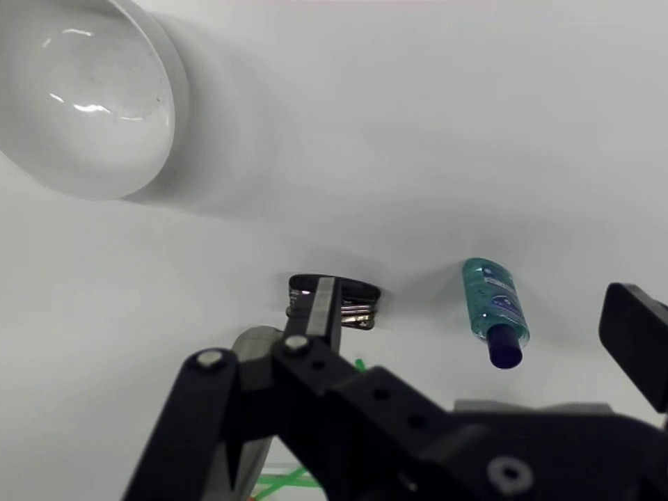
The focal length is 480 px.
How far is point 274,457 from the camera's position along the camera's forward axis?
2.045 ft

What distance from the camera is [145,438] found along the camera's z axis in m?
0.64

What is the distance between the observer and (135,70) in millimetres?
381

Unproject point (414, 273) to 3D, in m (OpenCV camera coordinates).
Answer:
(0.078, 0.022, 0.453)

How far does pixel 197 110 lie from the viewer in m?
0.41

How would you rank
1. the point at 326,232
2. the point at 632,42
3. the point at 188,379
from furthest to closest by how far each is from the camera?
the point at 326,232 → the point at 632,42 → the point at 188,379

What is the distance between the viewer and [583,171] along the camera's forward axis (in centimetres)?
37.9

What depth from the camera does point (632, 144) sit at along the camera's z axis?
363 mm

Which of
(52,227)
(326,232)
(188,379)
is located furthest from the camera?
(52,227)

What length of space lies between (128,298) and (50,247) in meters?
0.09

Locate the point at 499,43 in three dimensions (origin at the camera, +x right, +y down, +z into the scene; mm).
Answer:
(122, -152, 342)

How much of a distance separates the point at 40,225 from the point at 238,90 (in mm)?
255

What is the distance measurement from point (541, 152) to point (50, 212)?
0.45 meters

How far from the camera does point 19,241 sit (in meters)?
0.50

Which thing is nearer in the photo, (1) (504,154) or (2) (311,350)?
(2) (311,350)

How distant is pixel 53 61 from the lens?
1.226 feet

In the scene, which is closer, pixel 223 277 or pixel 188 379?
pixel 188 379

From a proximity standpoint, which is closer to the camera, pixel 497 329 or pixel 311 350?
pixel 311 350

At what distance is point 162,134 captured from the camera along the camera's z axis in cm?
40.0

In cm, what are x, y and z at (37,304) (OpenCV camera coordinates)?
(-31.9, 5.8, 54.0)

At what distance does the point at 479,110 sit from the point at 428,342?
24.3 cm

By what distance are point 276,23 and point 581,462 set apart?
361mm

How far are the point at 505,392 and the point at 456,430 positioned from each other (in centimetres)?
48.1
